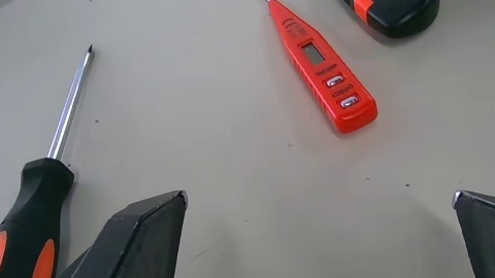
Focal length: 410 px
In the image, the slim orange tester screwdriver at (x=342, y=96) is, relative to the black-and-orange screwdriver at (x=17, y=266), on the right.
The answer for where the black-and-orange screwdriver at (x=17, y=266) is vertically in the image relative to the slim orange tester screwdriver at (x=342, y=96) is down.
